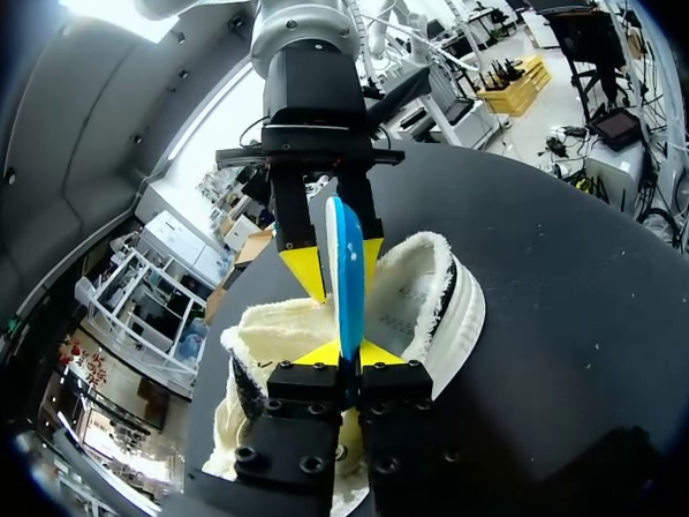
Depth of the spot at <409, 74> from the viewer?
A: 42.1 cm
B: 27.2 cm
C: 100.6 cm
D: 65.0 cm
C
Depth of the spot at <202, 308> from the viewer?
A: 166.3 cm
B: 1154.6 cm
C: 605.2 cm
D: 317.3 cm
D
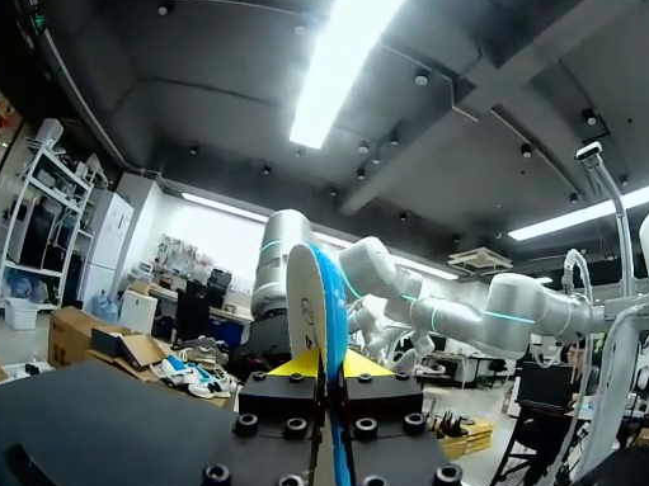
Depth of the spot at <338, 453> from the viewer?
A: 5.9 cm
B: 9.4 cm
B
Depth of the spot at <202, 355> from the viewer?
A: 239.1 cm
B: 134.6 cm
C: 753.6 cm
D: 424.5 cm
B
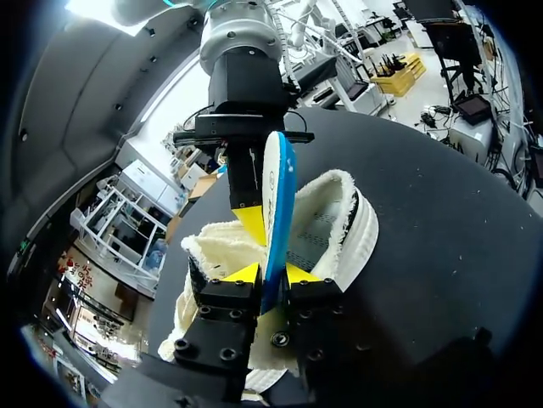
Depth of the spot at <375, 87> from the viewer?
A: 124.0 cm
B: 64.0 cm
A
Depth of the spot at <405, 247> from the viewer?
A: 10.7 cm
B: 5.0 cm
A
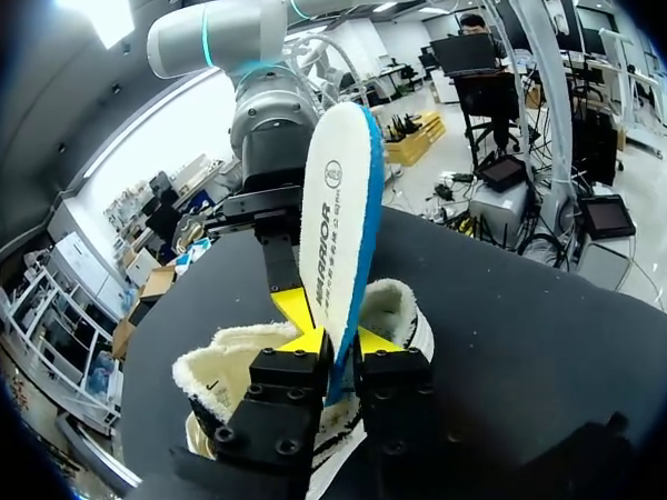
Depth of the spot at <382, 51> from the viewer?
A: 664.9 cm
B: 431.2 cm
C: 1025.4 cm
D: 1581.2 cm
B
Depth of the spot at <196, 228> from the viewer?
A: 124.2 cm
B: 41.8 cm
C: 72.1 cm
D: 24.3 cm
A
